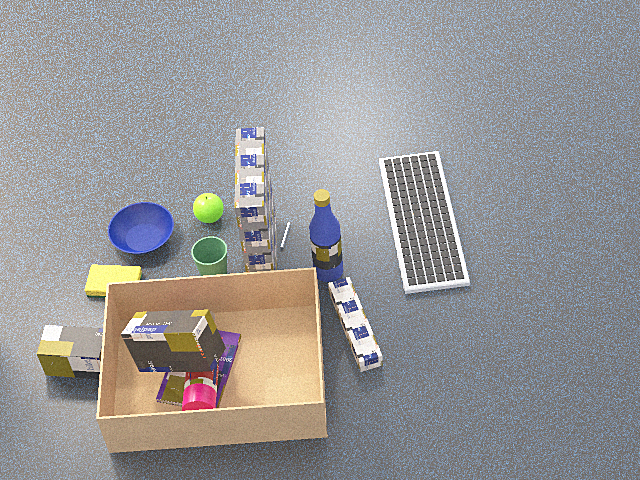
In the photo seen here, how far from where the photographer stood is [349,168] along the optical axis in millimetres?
2679

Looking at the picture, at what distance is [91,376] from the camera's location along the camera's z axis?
2374 mm

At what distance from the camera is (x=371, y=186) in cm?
264.3

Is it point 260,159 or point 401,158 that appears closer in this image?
point 260,159

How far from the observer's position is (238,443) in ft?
7.452

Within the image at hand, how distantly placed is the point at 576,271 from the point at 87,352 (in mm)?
966

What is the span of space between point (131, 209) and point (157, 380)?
418mm

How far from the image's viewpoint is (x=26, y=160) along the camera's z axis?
9.033 feet

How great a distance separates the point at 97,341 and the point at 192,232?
1.180 feet

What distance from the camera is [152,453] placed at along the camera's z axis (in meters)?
2.270

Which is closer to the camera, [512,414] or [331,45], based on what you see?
[512,414]

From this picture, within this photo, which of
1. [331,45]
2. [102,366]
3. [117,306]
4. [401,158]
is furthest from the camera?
[331,45]

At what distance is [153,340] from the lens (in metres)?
2.249

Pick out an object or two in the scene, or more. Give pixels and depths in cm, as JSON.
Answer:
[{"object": "cup", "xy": [210, 256], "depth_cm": 250.4}, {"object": "box", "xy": [71, 351], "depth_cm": 233.2}]

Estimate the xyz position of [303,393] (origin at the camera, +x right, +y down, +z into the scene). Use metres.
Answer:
(-0.031, 0.287, 2.327)

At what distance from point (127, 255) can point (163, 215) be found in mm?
113

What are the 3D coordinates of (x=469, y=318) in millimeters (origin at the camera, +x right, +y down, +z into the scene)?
(290, 152, 2415)

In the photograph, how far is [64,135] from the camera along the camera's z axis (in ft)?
9.169
